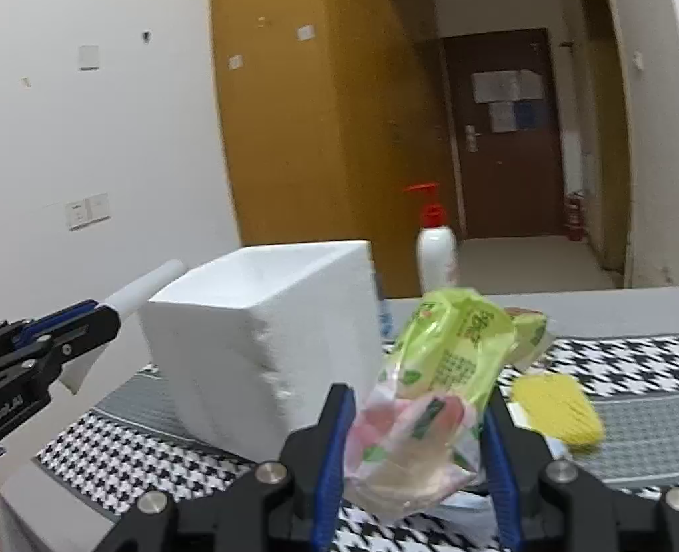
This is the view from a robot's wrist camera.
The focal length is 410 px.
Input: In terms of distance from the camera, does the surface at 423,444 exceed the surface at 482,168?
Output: Nope
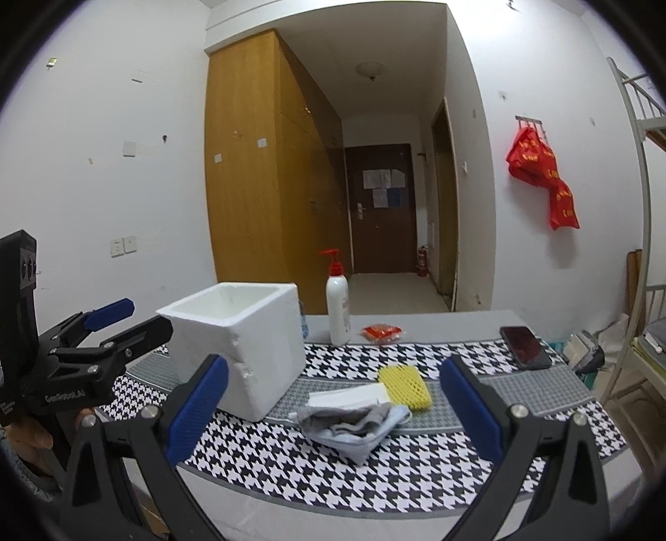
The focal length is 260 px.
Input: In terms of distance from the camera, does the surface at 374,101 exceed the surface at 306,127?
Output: Yep
